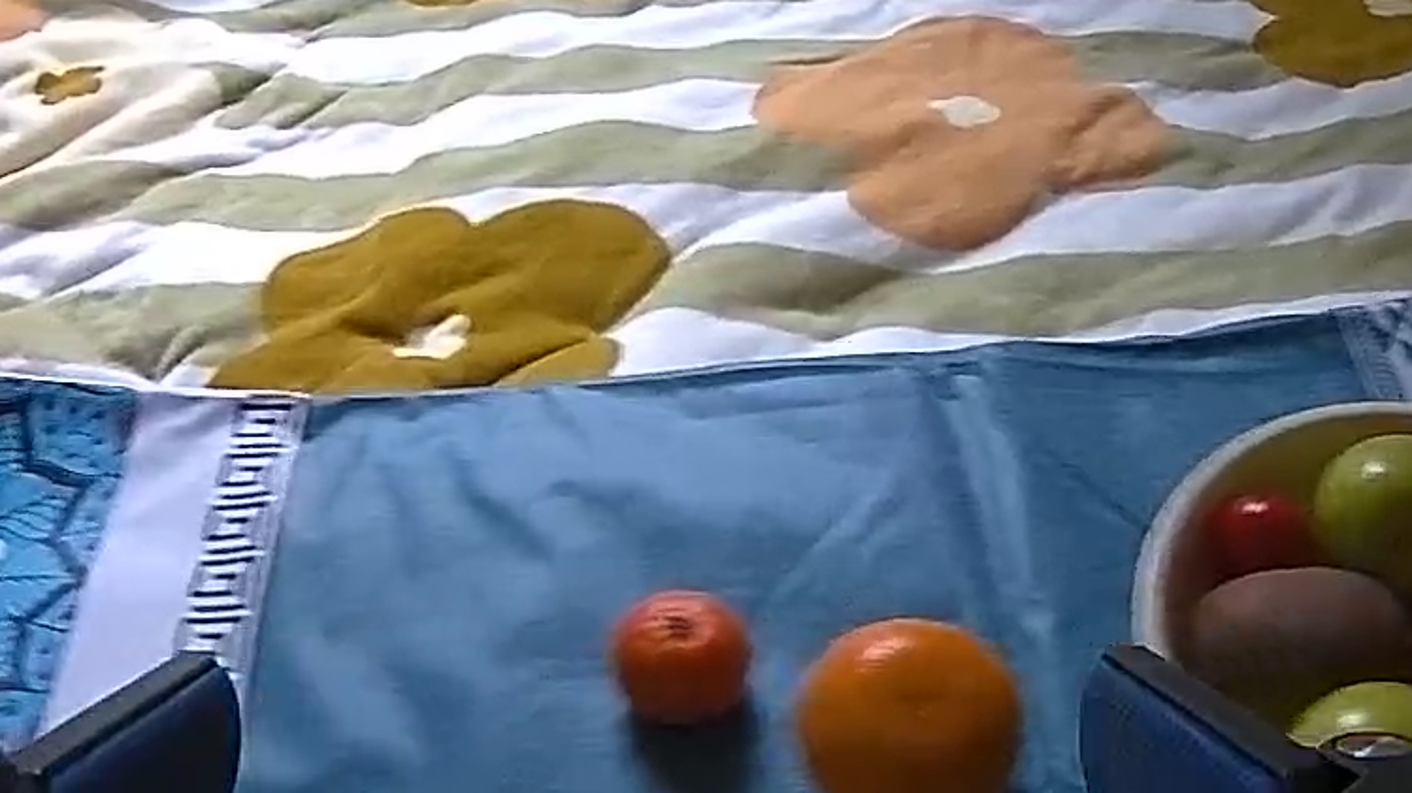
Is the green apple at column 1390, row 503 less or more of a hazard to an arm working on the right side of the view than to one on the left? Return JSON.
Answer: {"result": "more"}
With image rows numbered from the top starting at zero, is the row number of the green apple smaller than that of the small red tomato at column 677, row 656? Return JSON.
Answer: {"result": "yes"}
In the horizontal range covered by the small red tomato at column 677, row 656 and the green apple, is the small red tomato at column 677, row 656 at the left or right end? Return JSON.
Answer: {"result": "left"}
